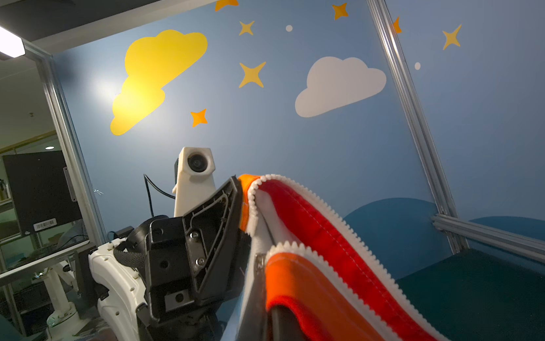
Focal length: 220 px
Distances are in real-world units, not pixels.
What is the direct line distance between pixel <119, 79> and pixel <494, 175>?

107.8 cm

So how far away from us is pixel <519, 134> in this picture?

48.7 cm

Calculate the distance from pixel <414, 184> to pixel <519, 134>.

28.7 cm

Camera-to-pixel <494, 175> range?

57.1 cm

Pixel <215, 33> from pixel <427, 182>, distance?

83.1 cm

